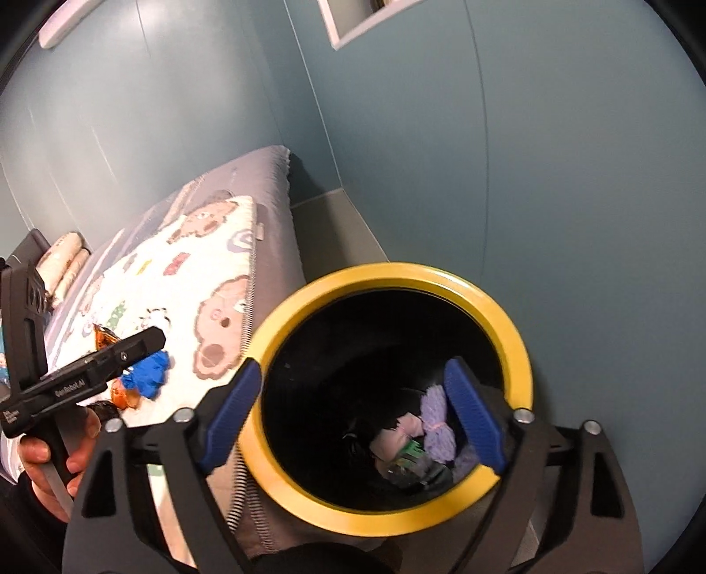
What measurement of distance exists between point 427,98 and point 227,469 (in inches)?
21.50

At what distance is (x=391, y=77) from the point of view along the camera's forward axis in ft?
1.343

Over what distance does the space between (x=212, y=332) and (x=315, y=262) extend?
969mm

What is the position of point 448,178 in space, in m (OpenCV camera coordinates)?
(0.154, -0.177, 0.402)

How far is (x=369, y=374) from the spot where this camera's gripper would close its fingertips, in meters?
0.280

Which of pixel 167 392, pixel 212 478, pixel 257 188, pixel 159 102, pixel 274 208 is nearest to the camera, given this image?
pixel 212 478

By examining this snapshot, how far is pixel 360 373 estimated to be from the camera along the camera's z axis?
0.384 metres

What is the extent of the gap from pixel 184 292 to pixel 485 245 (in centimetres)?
52.7

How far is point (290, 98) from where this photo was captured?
1300mm

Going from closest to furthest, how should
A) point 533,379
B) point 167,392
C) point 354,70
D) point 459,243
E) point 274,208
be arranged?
point 167,392 < point 533,379 < point 459,243 < point 354,70 < point 274,208

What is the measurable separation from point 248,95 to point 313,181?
0.739 m

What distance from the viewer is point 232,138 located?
1366 millimetres

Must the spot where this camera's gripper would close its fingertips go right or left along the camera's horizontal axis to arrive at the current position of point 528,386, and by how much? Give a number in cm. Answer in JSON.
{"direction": "right", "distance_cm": 13.9}

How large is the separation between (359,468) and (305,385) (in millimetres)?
178

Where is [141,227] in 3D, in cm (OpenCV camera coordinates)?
(-120.8, -33.6, 115.2)

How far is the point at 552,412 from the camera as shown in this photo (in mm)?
283

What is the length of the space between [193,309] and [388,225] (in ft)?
2.393

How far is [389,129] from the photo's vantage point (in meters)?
0.550

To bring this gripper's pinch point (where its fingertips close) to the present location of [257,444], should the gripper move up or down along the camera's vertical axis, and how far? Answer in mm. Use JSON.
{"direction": "down", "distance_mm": 100}

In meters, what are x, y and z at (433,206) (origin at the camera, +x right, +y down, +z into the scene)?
(0.158, -0.160, 0.510)

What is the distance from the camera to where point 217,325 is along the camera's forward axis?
1.145 ft

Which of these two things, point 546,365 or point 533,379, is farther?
point 533,379

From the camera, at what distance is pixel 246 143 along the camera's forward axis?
1417 millimetres

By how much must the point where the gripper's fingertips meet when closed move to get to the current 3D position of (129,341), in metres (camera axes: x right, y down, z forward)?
(-0.158, 0.001, 0.007)

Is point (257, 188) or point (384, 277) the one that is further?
point (257, 188)

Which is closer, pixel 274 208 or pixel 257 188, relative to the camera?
pixel 274 208

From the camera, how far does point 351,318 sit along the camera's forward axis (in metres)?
0.329
